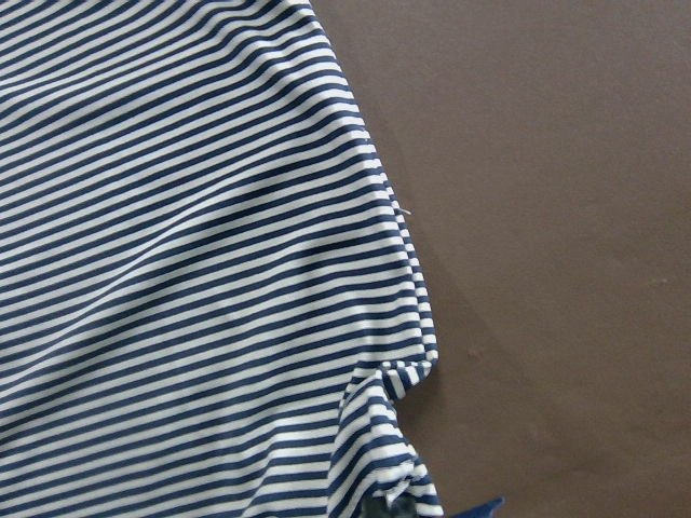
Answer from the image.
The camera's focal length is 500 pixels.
Query: Check whether the distance from the camera to the spot at pixel (623, 386) exceeds 40 cm. (Y/N)
Result: N.
Query: Distance, the spot at pixel (136, 289) to the spot at pixel (320, 442) (centimetres)? Number only.
Result: 10.0
Query: What's the spatial distance between the spot at pixel (186, 499) and the spot at pixel (464, 368) (centimetres)? Number only.
Result: 12.8
Query: Judge whether the spot at pixel (469, 433) lies more than 15 cm away from the camera. (Y/N)
Result: Y.
Query: Depth to the spot at pixel (320, 442), please. Give it in centimetres. Number only.
Result: 20.0
